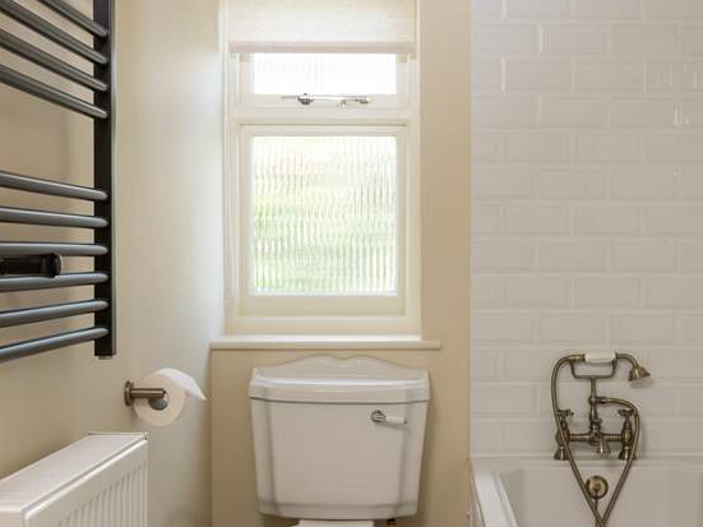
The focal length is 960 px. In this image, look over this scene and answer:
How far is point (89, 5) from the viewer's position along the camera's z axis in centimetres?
196

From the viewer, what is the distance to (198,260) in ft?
9.33

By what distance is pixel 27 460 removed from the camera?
1682 millimetres

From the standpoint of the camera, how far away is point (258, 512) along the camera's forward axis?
308 centimetres

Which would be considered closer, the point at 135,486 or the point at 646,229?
the point at 135,486

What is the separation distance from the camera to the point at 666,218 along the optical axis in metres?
2.92

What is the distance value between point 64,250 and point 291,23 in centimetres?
175

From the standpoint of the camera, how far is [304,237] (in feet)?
10.6

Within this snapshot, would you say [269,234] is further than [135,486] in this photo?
Yes

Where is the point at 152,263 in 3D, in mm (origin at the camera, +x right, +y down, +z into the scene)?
(-484, 0, 2402)

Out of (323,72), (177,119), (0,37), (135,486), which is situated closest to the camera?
(0,37)

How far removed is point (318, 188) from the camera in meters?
3.22

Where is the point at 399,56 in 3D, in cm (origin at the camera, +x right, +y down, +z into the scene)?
(16, -68, 318)

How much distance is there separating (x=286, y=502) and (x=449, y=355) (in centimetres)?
67

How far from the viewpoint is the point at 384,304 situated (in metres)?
3.20

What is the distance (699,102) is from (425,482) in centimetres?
147

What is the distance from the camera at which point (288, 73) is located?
3220 millimetres

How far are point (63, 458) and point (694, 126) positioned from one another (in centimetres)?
212

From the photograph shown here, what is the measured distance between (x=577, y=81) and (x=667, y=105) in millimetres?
291

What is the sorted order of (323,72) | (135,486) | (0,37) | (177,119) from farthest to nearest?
(323,72)
(177,119)
(135,486)
(0,37)

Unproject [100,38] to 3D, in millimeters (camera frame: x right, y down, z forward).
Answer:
(-482, -433, 1899)

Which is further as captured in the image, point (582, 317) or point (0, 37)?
point (582, 317)

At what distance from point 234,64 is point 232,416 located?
3.77ft
